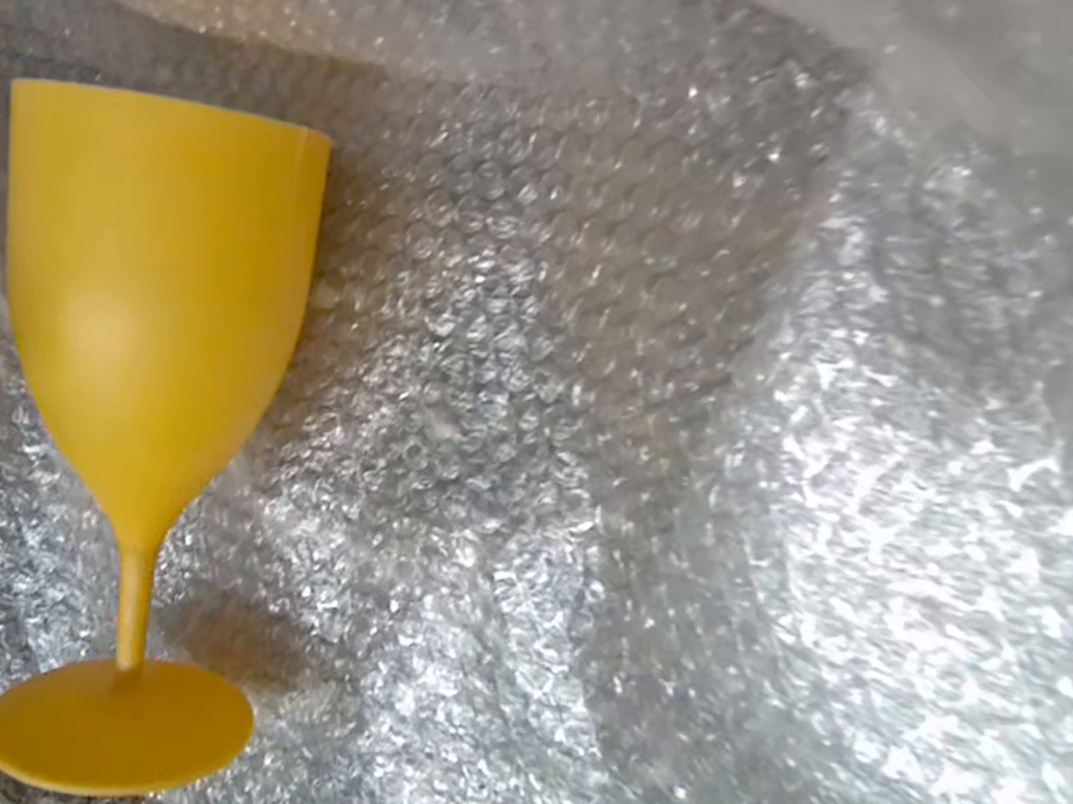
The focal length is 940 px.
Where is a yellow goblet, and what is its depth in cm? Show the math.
Location: (162, 197)
Opposite edges: (81, 793), (174, 99)
Span in the image = √((174 − 81)² + (793 − 99)²) = 700 px
True span ≈ 16.6 cm
Depth = focal length × true span ÷ span in the image = 940 × 16.6 ÷ 700 = 22.3 cm
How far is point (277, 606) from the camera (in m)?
0.300
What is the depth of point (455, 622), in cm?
27.1
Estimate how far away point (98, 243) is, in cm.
23.1
